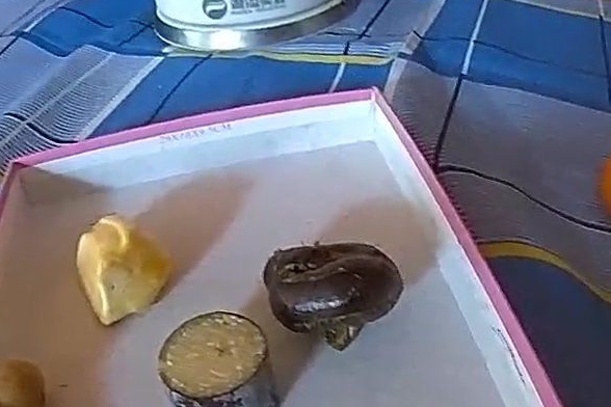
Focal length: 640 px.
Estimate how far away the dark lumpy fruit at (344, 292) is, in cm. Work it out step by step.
Real size ~ 4.6 cm
Edges: (268, 261), (389, 311)
Size in the image = sqrt((389 - 268)**2 + (311 - 261)**2) = 131 px
Distance from the camera = focal length * real size / size in the image = 640 * 4.6 / 131 = 22.5 cm
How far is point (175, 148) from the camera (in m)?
0.30
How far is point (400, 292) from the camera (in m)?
0.23
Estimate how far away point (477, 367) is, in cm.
22.2
